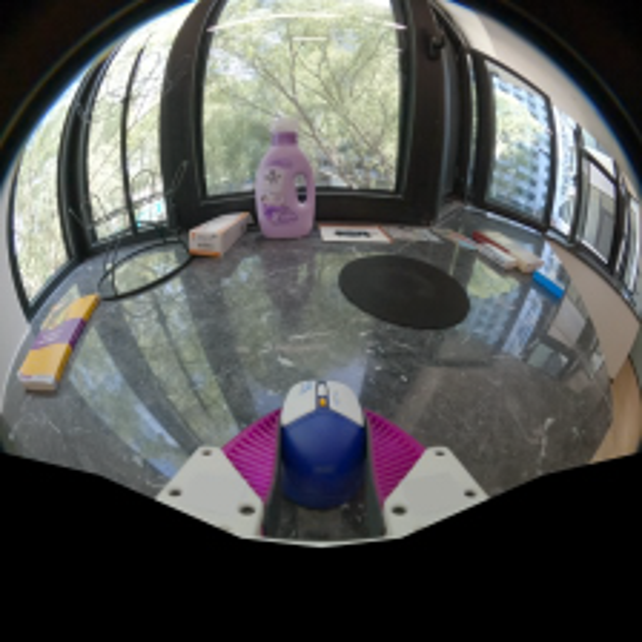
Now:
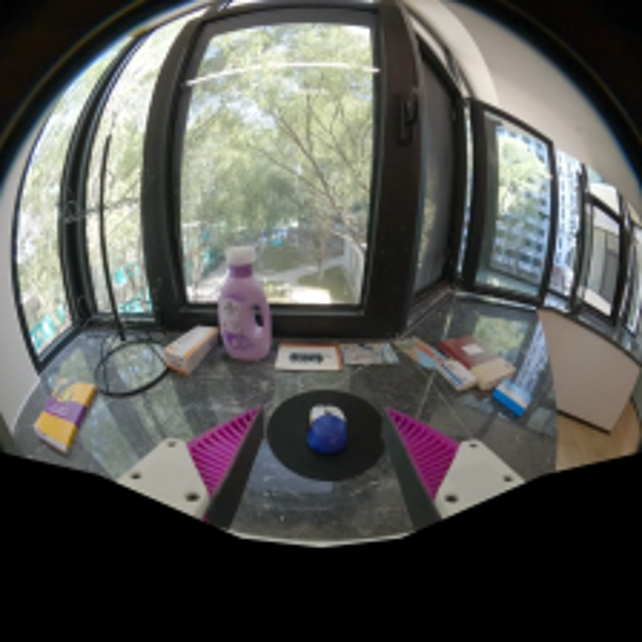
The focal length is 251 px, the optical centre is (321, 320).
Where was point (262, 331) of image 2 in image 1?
[305, 205]
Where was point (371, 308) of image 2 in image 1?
[409, 192]
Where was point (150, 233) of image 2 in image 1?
[171, 126]
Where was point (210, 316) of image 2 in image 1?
[237, 204]
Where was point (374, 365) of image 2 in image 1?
[421, 242]
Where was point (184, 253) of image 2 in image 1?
[206, 146]
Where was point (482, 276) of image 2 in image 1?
[491, 196]
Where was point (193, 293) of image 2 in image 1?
[214, 187]
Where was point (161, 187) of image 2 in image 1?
[191, 82]
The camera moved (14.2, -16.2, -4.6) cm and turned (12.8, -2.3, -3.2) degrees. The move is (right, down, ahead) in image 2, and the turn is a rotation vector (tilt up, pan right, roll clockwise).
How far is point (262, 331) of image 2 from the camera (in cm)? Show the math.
In image 1: (305, 205)
Lens distortion: too large to triangulate
Depth: about 59.3 cm
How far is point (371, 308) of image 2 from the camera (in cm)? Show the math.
In image 1: (409, 192)
Lens distortion: too large to triangulate
Depth: about 68.3 cm
